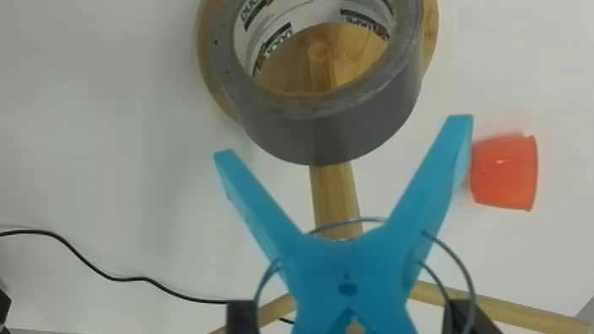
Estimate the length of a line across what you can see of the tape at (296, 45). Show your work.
Actual size: about 10.7 cm
Edge pixels: (210, 23), (420, 77)
Size in the image = sqrt((420 - 210)^2 + (77 - 23)^2) = 217 px
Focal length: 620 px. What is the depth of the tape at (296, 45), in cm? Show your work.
Depth = focal length * actual size / size in the image = 620 * 10.7 / 217 = 30.6 cm
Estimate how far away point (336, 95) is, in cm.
28.1
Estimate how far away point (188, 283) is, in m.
0.637
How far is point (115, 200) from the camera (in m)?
0.552
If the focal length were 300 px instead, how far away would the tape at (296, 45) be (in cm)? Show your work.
Depth = focal length * actual size / size in the image = 300 * 10.7 / 217 = 14.8 cm
